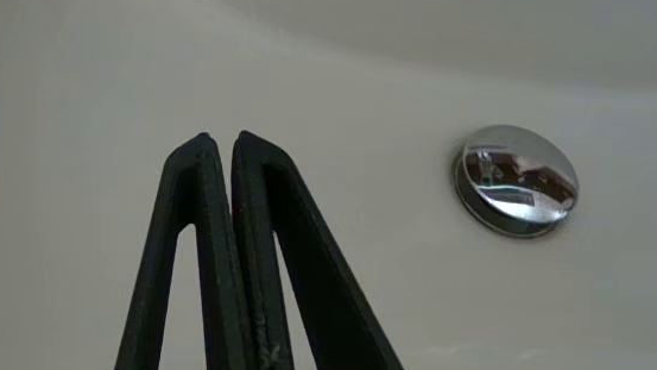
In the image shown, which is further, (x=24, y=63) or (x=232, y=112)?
(x=232, y=112)

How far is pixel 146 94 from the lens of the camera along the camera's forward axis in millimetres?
418

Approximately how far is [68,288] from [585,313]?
10.85 inches

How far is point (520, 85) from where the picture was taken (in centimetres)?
52.9

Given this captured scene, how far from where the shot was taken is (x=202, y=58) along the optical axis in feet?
1.480

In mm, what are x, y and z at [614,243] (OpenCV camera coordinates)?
(157, 34, 478)

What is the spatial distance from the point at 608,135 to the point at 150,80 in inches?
11.37

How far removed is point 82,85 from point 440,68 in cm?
23.5

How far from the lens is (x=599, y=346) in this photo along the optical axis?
0.437m

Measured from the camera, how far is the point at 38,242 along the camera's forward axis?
324 millimetres

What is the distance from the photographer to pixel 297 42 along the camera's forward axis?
48.5 cm

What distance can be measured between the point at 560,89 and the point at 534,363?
195 millimetres

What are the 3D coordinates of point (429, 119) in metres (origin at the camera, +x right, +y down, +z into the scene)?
(0.058, -0.040, 0.495)

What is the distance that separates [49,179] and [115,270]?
0.053 metres

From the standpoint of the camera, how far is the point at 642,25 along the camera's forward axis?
1.704 feet

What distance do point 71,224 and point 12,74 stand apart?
0.075 metres

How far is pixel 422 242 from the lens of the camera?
442 mm

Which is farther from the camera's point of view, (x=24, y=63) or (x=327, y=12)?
(x=327, y=12)

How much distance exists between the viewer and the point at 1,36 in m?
0.301

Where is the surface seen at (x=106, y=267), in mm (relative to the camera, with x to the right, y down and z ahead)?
(-103, 39, 346)
